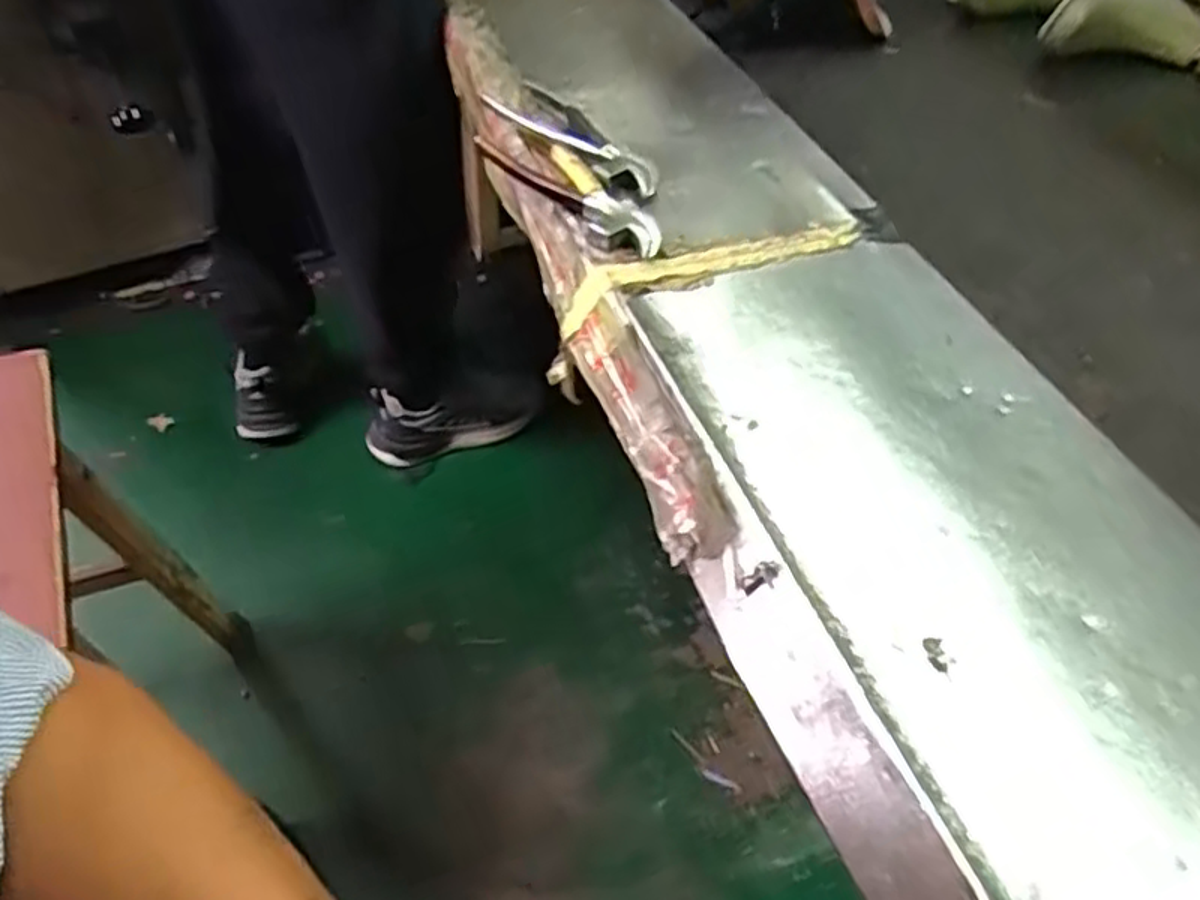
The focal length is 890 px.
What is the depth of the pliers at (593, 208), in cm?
64.3
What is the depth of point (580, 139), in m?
0.673
